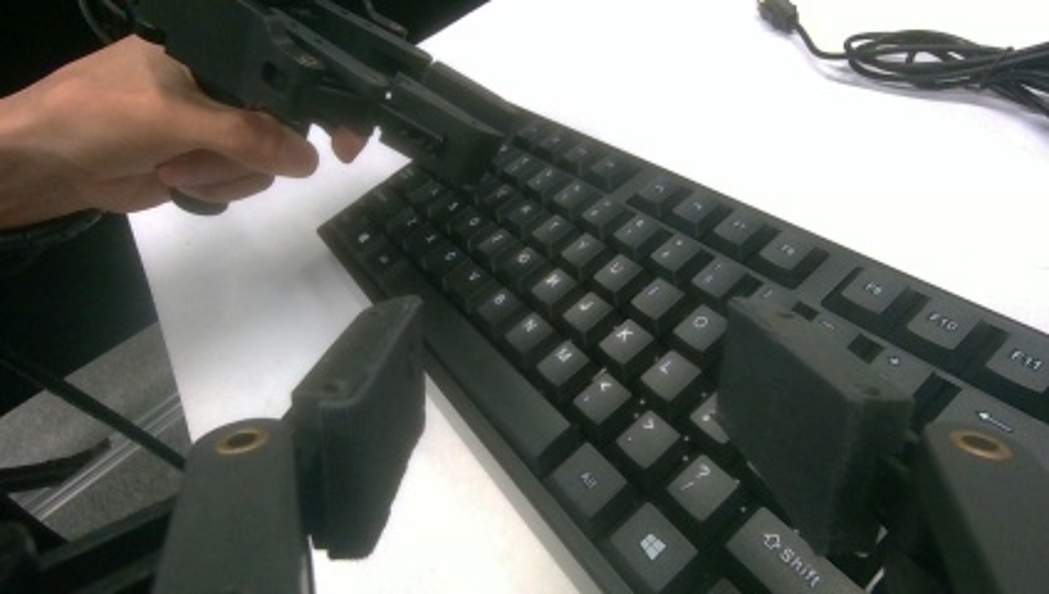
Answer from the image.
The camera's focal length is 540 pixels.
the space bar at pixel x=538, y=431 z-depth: 16 centimetres
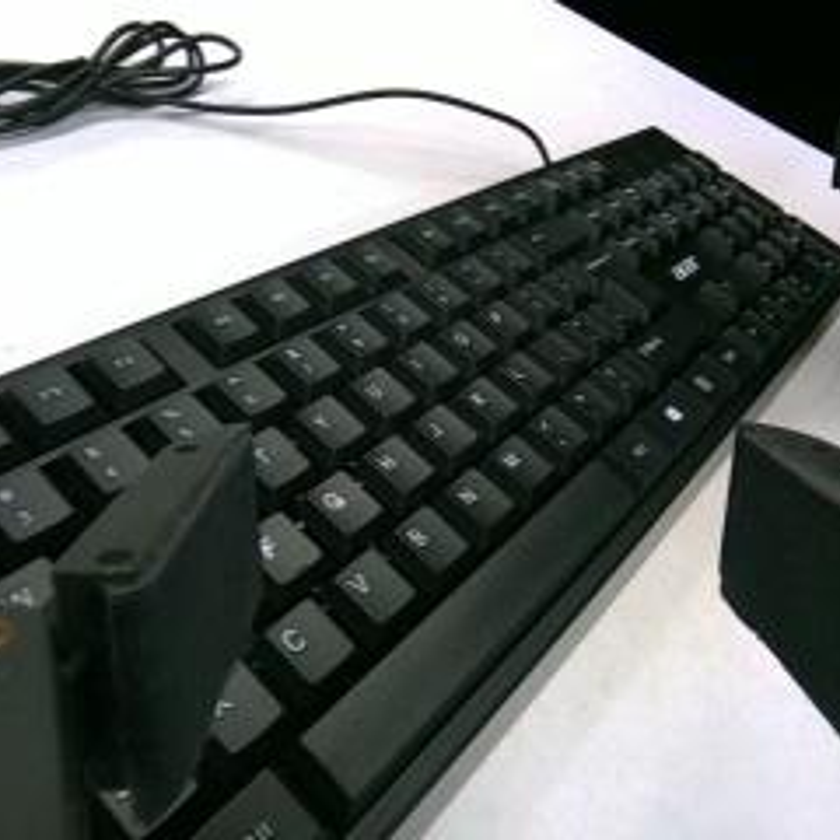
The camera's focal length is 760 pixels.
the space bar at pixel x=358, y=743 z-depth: 14 centimetres
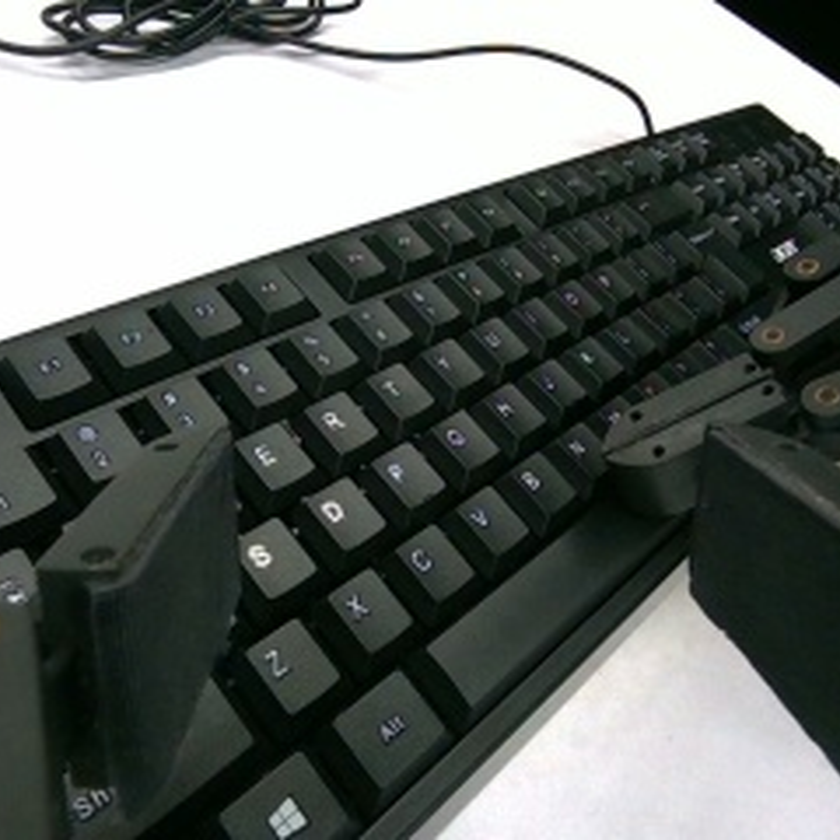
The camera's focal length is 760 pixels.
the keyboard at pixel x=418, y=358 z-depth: 20 centimetres
